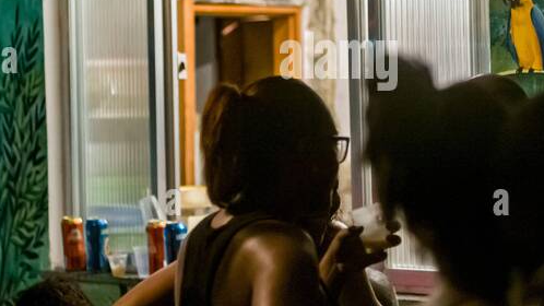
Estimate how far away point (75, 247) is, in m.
5.871
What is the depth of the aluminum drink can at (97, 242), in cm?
580.9
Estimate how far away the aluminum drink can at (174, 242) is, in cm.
545.7
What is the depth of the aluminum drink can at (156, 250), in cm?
551.2
